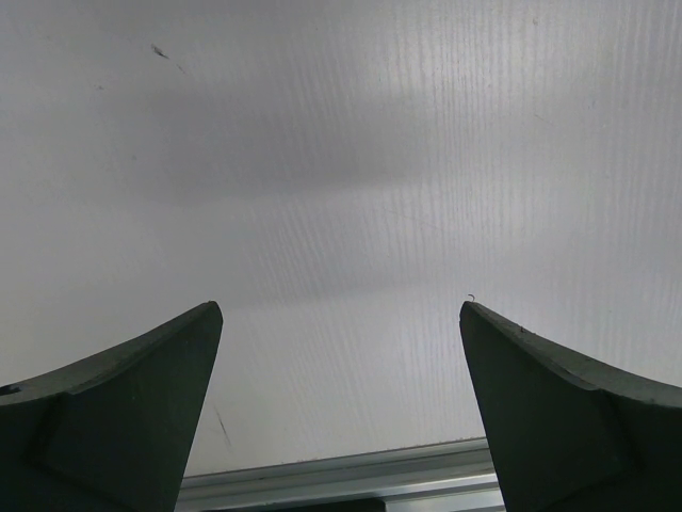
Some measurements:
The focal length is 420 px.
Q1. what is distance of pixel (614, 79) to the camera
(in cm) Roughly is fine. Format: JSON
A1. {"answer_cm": 18}

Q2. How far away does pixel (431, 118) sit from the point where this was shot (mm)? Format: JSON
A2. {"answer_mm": 191}

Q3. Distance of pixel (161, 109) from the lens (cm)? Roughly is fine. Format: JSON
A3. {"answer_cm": 19}

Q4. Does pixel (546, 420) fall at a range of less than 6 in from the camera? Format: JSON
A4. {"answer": true}

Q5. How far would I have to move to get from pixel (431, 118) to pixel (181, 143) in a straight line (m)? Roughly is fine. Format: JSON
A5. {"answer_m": 0.12}

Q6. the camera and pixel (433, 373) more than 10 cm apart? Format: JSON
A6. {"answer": true}

